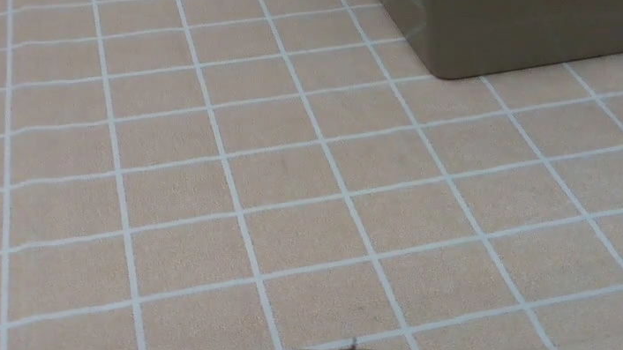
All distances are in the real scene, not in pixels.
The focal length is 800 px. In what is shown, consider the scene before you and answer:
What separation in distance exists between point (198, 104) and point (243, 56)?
0.047 metres

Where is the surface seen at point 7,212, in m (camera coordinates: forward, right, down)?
(0.332, -0.126, 0.016)

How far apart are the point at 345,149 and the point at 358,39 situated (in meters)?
0.099

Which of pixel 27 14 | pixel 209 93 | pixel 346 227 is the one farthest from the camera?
pixel 27 14

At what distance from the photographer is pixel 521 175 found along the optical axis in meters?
0.355

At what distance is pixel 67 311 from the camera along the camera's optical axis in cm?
29.2

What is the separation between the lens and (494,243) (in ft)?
1.058

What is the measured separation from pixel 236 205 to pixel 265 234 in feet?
0.070

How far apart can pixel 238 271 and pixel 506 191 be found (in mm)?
123

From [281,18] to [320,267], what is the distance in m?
0.195

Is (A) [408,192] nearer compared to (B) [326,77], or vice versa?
(A) [408,192]

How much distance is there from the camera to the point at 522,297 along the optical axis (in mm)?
300

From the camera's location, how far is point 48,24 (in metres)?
0.449

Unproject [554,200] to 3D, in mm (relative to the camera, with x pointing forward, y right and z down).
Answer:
(342, 105, 11)

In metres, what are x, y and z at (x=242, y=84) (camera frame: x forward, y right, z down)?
(0.408, -0.035, -0.046)

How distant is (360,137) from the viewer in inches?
14.75

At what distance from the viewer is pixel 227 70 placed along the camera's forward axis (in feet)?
1.367

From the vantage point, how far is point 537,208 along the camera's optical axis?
0.338 meters

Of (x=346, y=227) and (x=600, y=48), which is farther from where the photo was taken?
(x=600, y=48)

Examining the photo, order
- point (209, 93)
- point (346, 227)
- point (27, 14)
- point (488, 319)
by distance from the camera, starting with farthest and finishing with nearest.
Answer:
point (27, 14) → point (209, 93) → point (346, 227) → point (488, 319)

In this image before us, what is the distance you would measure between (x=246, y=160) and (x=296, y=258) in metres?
0.066

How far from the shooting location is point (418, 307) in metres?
0.295

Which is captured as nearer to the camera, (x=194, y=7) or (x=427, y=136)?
(x=427, y=136)
